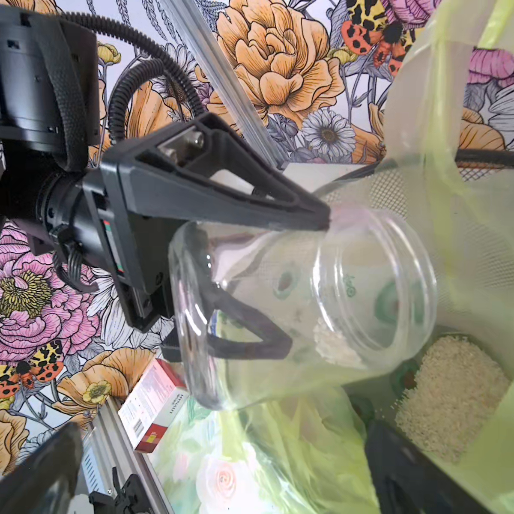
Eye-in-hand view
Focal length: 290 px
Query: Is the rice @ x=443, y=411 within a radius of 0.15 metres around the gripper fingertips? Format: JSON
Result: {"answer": false}
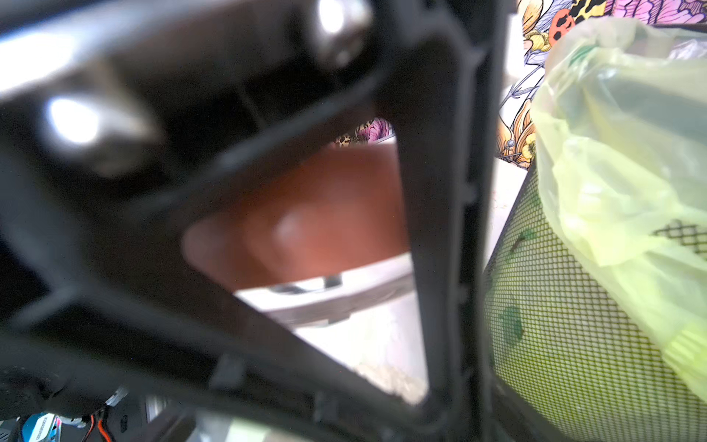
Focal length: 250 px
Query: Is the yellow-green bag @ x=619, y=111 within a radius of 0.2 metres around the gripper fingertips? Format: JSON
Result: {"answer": true}
